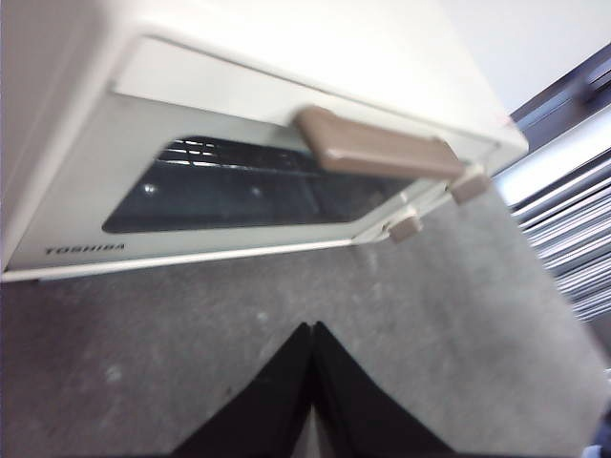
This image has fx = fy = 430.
Left or right of the claw is the oven at (x=259, y=143)?
Answer:
Left.
With 4 cm more along my pointing direction, would I still be short of the oven at (x=259, y=143)?
Answer:
Yes.
For the gripper to line up with the oven at (x=259, y=143), what vertical move in the gripper's frame is needed?
Answer:
3.8 cm up.
